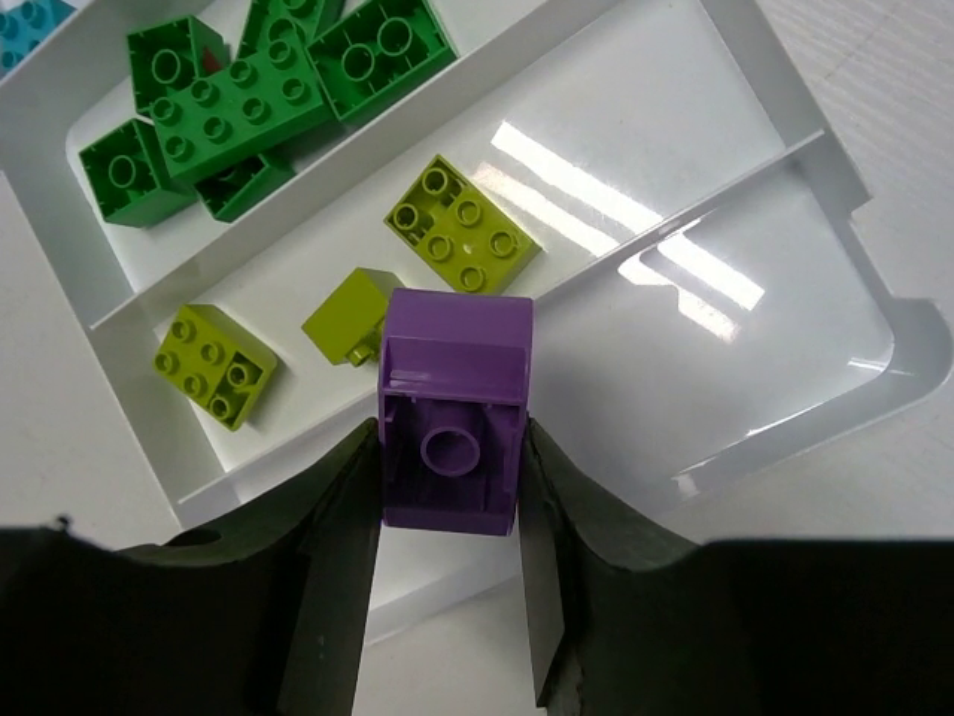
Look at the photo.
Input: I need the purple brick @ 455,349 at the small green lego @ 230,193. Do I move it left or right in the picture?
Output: left
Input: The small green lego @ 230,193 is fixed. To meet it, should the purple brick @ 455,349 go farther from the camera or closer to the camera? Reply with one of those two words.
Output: farther
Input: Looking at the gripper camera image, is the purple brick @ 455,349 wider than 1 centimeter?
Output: yep
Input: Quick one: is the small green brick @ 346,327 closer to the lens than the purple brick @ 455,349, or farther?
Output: farther
